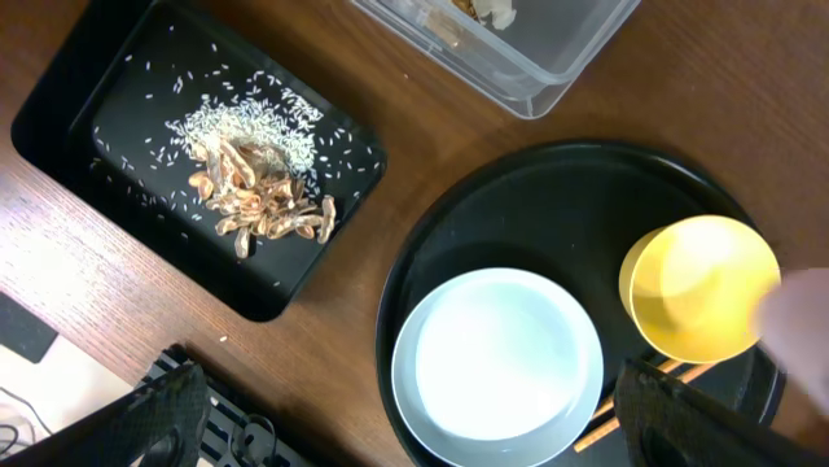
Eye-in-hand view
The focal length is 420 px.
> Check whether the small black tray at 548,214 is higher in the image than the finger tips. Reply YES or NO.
YES.
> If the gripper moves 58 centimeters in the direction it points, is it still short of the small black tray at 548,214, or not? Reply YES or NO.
NO
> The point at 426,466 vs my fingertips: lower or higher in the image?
In the image, the point at 426,466 appears lower than the fingertips.
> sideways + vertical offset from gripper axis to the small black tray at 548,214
Move the gripper 11.9 centimeters to the right and 7.9 centimeters down.
